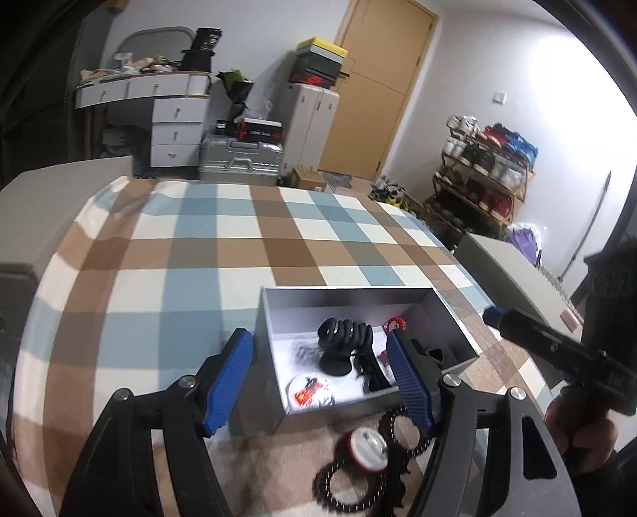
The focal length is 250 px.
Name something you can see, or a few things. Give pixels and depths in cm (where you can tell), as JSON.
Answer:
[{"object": "checked cloth", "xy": [199, 255], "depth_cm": 27.8}, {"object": "grey box", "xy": [360, 296], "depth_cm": 22.2}, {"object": "coiled black band", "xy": [344, 332]}]

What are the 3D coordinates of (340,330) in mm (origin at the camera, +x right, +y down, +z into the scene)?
(17, 47, 194)

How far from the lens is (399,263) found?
398 mm

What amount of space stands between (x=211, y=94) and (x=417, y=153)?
6.143 feet

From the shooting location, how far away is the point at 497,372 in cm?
25.8

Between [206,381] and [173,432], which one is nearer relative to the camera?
[173,432]

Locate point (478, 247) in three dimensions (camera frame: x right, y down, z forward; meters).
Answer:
(0.376, -0.059, 0.490)

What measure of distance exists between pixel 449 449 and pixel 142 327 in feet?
0.790

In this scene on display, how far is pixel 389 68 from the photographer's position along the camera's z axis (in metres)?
1.611

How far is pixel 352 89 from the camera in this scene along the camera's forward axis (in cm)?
170.4

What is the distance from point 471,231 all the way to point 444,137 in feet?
3.194

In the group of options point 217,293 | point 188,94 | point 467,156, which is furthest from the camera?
point 467,156

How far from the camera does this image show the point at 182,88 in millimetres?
951

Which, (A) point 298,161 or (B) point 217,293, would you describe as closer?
(B) point 217,293

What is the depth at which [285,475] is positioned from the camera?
130 mm

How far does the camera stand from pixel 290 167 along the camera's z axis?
1550 mm

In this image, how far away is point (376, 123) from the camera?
2.006 meters

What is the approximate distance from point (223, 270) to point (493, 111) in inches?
82.91
